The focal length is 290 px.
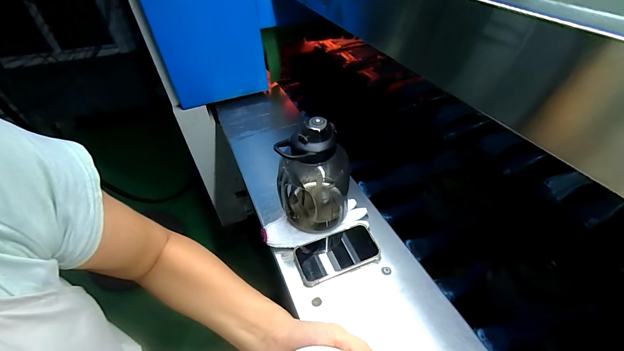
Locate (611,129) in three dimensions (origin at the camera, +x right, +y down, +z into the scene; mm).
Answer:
(467, -72, 451)

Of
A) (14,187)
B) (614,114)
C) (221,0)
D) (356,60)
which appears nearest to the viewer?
(14,187)

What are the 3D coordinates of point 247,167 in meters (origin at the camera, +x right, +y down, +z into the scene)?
(-0.146, -0.018, 0.654)

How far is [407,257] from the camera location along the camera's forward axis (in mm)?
499

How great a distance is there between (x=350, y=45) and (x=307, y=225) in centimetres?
62.0

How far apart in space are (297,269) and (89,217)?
13.25 inches

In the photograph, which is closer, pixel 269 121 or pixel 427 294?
pixel 427 294

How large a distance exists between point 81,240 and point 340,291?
381 millimetres

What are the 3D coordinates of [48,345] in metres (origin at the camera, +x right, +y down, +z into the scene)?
(-0.145, 0.093, 0.159)

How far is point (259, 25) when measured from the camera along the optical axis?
24.02 inches

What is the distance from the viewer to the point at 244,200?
3.296ft

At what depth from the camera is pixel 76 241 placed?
19.5 cm

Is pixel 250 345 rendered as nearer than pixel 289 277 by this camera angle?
Yes

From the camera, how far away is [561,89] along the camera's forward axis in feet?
1.66

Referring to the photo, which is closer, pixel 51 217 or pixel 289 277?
pixel 51 217

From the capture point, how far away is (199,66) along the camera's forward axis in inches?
31.91

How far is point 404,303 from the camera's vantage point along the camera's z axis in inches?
17.81

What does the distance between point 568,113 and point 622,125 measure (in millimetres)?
70

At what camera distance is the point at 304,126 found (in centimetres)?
42.0

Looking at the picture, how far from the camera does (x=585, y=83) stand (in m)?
0.47

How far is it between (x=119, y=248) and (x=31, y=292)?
0.277ft

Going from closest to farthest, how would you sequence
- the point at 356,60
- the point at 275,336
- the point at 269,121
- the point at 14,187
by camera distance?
1. the point at 14,187
2. the point at 275,336
3. the point at 269,121
4. the point at 356,60
